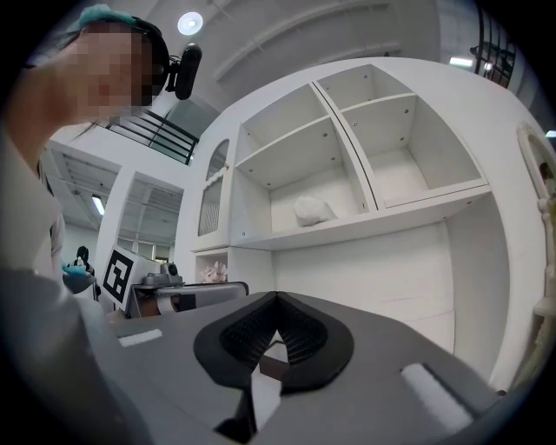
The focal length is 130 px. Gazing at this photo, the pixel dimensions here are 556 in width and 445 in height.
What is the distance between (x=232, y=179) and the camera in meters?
0.47

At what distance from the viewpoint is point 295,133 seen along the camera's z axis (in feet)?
1.21

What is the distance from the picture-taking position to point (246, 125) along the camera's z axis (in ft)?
1.96

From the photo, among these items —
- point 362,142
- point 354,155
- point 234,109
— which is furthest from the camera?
point 234,109

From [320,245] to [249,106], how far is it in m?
1.73

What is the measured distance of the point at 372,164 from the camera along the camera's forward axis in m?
0.44

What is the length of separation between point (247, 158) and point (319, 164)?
0.29m

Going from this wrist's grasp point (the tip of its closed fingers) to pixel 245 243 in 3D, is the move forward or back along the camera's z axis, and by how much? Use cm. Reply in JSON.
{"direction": "forward", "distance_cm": 27.0}

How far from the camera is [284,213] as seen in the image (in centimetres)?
61.5

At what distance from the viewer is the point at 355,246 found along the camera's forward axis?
0.42m

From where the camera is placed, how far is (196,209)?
0.60m

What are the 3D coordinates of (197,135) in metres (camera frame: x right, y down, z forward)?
(-2.053, -2.218, 2.631)

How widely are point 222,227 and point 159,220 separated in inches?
161.33

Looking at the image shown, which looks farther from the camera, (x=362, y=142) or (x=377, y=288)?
(x=362, y=142)

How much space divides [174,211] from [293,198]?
10.708 feet

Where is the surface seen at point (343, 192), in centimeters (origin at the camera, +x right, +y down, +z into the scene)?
(25.5, -12.1, 48.2)

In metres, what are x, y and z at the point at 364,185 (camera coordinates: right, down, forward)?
(0.171, -0.075, 0.232)

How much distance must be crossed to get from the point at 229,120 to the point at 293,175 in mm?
1638

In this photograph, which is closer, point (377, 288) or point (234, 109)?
point (377, 288)

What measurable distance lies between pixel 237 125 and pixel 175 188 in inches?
67.80

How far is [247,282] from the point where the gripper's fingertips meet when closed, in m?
0.37

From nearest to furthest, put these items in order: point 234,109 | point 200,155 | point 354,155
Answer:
1. point 354,155
2. point 234,109
3. point 200,155

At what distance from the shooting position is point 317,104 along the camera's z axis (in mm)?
494

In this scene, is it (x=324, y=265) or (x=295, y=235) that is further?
(x=324, y=265)

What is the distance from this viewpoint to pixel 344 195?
18.82 inches

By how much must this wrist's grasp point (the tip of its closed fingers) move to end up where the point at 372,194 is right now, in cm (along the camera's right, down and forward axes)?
(18.9, -11.0, 11.6)

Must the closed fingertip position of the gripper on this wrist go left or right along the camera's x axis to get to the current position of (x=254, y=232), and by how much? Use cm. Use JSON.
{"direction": "left", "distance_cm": 9.0}
